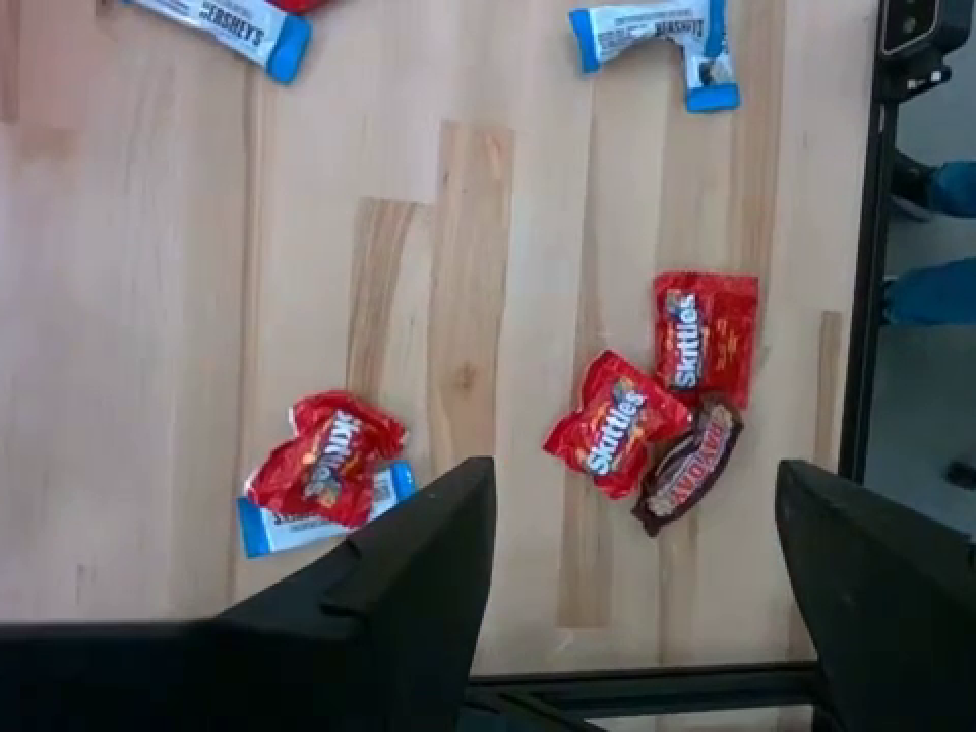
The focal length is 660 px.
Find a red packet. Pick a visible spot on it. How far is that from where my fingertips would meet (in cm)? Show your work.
Where the fingertips would meet: at (640, 487), depth ≈ 11.0 cm
Red packet: at (629, 415), depth ≈ 38.1 cm
Forward = object depth - fingertip depth = 38.1 - 11.0 = 27.1 cm
Right of the fingertips ≈ 1.9 cm
Down from the fingertips ≈ 0.6 cm
Distance = √(forward² + right² + down²) = √(27.1² + 1.9² + 0.6²) = 27.2 cm
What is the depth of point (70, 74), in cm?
33.1
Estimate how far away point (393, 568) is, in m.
0.068
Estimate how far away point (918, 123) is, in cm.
135.1
